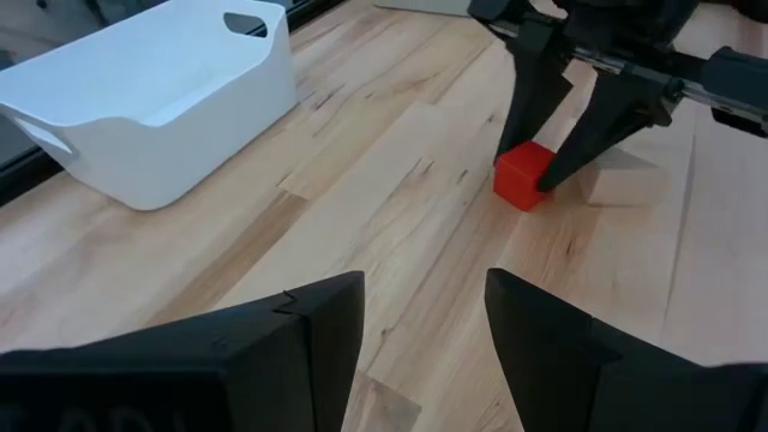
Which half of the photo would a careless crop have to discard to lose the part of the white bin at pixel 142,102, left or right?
Left
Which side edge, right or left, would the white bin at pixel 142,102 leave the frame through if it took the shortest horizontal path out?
Left
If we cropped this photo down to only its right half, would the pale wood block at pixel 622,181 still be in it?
Yes
